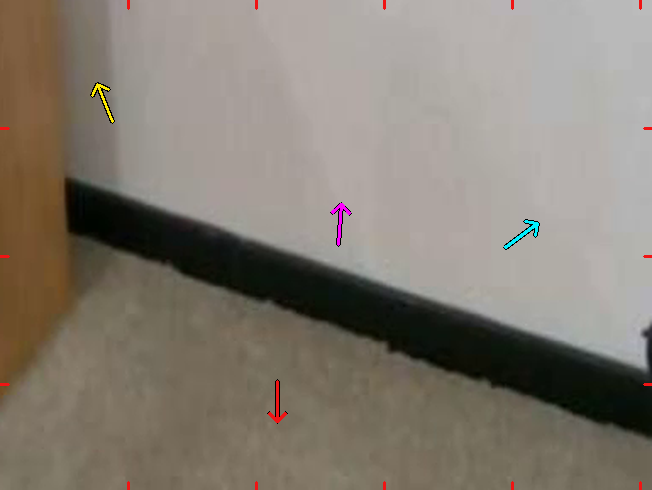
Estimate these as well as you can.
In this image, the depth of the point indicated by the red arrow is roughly 71.5 cm.
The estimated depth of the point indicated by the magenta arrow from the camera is 77.2 cm.
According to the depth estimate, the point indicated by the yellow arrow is 81.3 cm from the camera.
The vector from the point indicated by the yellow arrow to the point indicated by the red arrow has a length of 31.5 cm.
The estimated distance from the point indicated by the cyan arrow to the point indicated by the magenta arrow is 17.4 cm.
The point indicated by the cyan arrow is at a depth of 71.7 cm.
